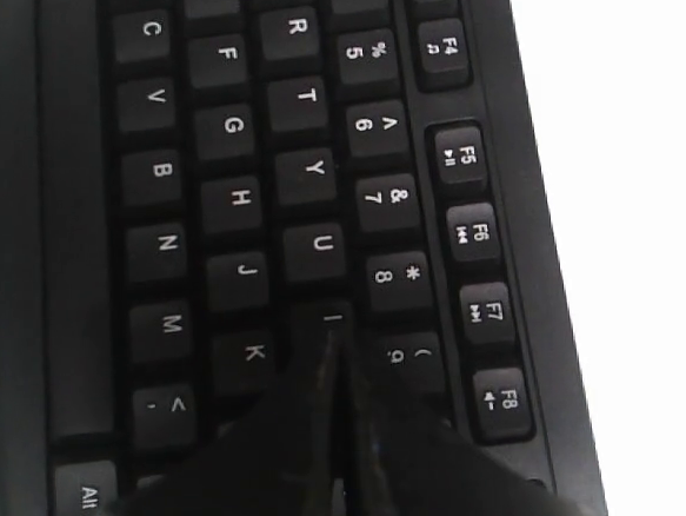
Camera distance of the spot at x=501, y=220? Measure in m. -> That's 0.137 meters.
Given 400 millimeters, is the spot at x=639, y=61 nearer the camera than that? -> yes
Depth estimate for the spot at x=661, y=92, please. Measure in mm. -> The camera is 160 millimeters from the spot at x=661, y=92.
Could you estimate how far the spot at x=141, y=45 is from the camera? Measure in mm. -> About 146 millimeters.
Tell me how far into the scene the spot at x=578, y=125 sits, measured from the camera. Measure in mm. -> Approximately 159 millimeters.
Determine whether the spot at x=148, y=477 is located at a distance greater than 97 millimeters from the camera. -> yes
